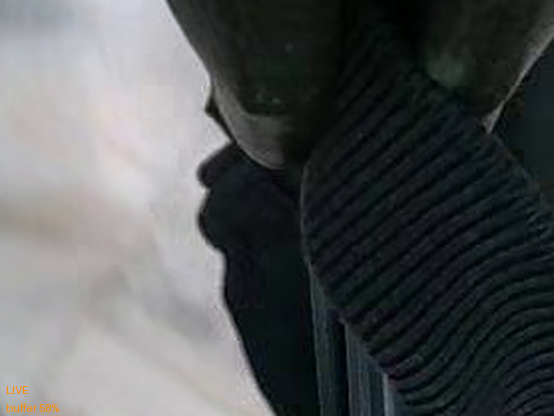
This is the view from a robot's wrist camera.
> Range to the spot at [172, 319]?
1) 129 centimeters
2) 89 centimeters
2) 89 centimeters
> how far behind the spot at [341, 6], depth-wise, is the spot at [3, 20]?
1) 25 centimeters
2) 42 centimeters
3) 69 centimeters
3) 69 centimeters
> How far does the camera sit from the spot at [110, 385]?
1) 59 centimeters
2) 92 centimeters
2) 92 centimeters
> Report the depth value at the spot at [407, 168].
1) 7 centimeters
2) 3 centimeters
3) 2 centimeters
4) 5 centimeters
1) 7 centimeters
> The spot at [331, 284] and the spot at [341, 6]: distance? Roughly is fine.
3 centimeters
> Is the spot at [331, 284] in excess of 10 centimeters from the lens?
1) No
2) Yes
1) No
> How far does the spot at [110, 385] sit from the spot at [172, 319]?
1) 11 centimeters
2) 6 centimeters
1) 11 centimeters
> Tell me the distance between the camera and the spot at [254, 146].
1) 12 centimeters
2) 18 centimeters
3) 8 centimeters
3) 8 centimeters
